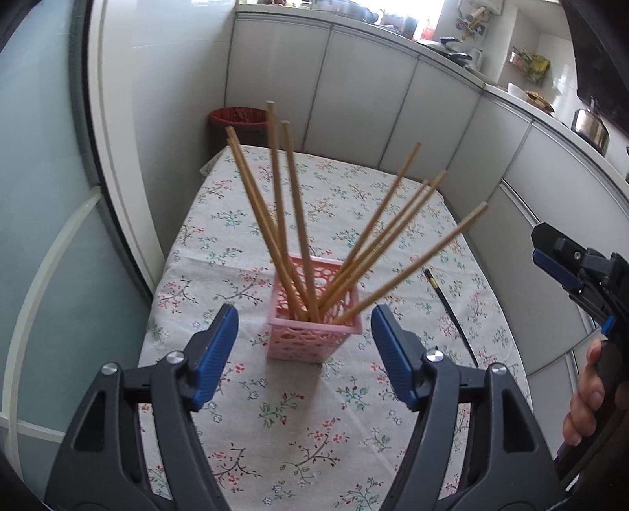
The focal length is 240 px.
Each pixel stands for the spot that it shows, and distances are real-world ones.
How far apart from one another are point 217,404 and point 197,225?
10.38 inches

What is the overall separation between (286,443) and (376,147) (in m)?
1.20

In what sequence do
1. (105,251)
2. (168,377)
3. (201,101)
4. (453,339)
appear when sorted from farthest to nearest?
(201,101) → (453,339) → (105,251) → (168,377)

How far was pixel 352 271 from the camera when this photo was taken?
0.714 ft

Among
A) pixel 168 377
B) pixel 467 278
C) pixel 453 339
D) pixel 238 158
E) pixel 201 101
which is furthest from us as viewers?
pixel 201 101

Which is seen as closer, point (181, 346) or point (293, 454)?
point (293, 454)

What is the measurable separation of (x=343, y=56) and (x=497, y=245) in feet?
3.33

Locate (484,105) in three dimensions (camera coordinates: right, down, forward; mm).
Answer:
(898, -708, 788)

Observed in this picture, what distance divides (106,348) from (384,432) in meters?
0.37

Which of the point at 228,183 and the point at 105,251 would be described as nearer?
the point at 105,251

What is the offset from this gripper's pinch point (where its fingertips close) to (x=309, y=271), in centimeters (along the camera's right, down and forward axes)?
(0.4, -1.7, 5.6)

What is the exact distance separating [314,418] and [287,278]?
0.510 ft

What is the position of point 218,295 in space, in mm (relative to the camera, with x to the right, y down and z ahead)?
(-108, 61, 288)

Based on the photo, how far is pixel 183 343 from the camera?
0.754 ft

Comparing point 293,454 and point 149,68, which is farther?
point 149,68

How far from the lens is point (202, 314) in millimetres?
266

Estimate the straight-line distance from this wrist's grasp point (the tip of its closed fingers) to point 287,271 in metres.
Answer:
0.09

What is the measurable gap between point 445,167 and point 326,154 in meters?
0.68

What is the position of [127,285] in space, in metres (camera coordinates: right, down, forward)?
(-0.267, 0.057, 0.292)

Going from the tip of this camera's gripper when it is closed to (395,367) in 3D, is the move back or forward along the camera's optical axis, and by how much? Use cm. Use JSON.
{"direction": "back", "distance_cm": 5.1}

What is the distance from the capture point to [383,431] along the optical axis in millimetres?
203

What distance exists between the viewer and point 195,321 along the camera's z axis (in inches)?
10.06

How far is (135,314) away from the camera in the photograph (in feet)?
1.04

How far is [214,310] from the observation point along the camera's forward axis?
0.27 meters

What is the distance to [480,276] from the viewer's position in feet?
1.35

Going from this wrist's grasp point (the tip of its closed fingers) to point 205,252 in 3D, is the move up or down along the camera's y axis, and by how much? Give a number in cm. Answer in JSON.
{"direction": "up", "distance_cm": 2.7}

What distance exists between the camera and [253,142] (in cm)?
80.4
